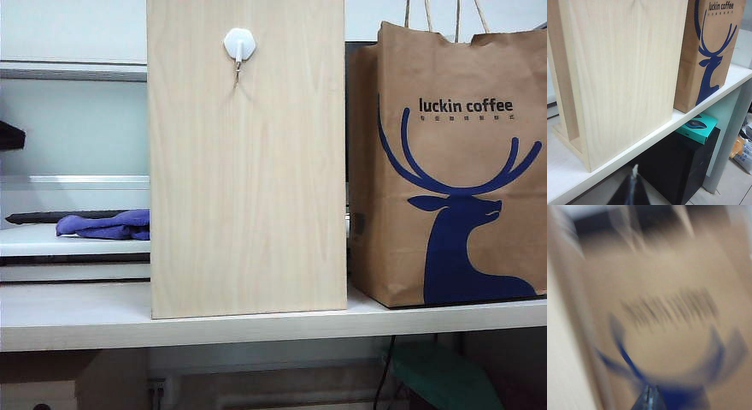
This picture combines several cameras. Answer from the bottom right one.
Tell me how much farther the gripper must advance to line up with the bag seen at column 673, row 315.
13.8cm
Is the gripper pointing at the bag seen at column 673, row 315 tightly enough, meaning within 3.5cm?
No
